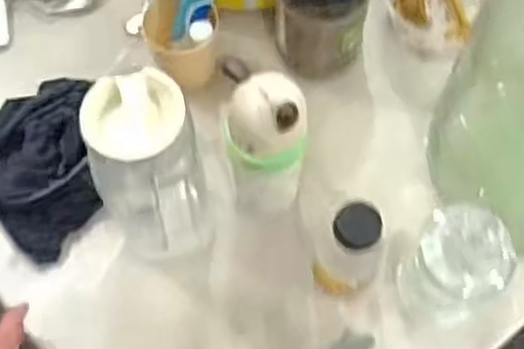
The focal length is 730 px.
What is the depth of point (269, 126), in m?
0.628
